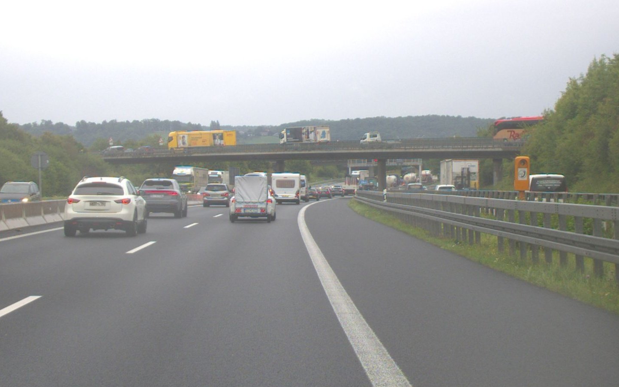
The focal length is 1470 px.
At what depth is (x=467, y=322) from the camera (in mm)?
15873

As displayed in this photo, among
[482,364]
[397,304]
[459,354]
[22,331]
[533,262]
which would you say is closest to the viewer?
[482,364]

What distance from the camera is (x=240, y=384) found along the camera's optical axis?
11.0 m

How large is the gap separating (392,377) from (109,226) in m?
28.4

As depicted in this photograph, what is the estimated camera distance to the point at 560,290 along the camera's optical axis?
70.5ft

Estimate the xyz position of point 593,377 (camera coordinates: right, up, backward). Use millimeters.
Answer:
(2258, -1455, -11745)

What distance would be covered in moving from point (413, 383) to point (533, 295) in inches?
359

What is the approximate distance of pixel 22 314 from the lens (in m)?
16.7

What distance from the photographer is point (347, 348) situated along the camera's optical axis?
13.6 metres

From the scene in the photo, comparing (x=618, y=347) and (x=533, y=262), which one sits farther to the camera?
(x=533, y=262)

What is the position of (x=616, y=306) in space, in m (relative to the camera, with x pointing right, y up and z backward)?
(3.78, -1.39, -18.21)

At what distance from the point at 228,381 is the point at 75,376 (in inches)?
47.5

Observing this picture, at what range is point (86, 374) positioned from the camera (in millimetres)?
11605

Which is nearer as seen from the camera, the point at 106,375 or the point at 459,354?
the point at 106,375

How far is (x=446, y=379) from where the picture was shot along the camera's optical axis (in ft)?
37.1

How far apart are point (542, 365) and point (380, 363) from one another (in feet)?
4.54

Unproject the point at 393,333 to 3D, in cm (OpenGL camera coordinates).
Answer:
(87, -143, -1509)

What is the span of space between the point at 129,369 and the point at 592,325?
596 cm

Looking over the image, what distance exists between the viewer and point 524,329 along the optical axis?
15.2 m

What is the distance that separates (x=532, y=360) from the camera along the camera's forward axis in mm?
12794

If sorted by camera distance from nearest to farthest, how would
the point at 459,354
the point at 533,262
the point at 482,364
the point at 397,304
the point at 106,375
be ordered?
the point at 106,375 < the point at 482,364 < the point at 459,354 < the point at 397,304 < the point at 533,262

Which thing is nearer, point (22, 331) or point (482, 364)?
point (482, 364)

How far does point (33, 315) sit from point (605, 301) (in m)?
7.20
